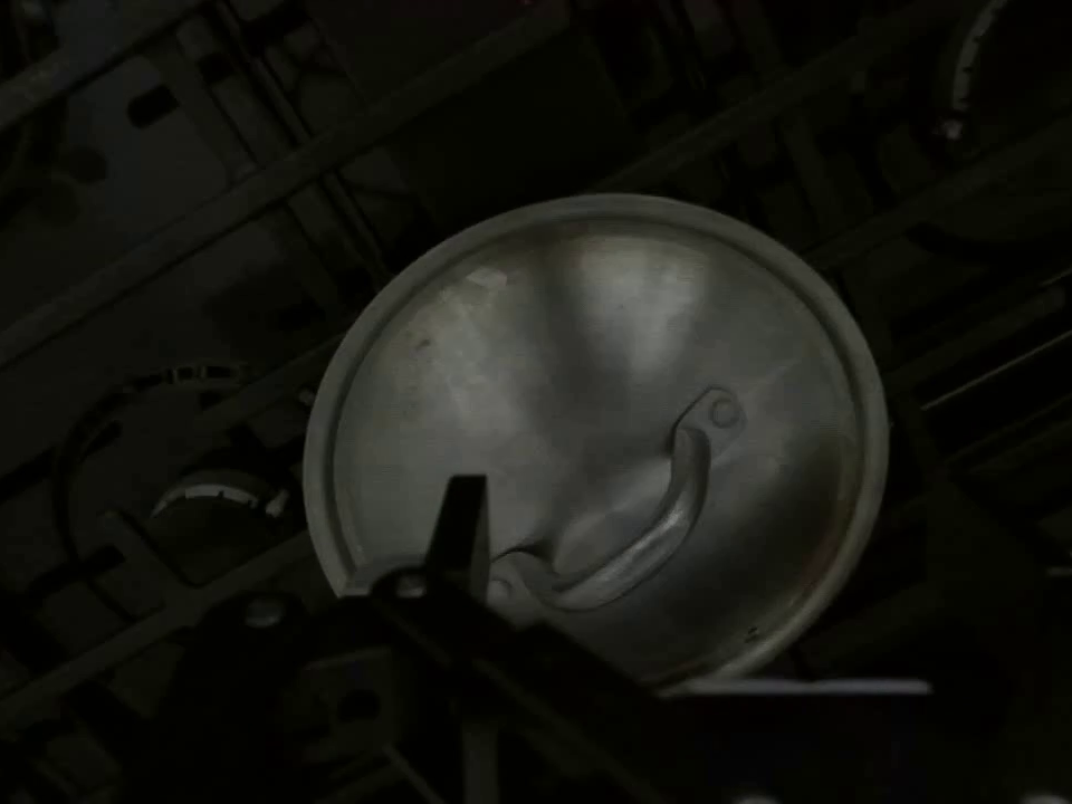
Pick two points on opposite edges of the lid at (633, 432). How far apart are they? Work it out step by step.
Real size ≈ 18.7 cm
Edges: (340, 349), (878, 502)
Size in pixels = √((878 − 340)² + (502 − 349)²) = 559 px
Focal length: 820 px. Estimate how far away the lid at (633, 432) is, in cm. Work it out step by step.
Distance from the camera = focal length × real size ÷ size in pixels = 820 × 18.7 ÷ 559 = 27.4 cm
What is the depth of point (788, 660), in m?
0.32
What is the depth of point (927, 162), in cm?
28.6
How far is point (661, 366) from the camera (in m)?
0.26
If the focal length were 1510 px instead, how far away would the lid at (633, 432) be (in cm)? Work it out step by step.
Distance from the camera = focal length × real size ÷ size in pixels = 1510 × 18.7 ÷ 559 = 50.5 cm
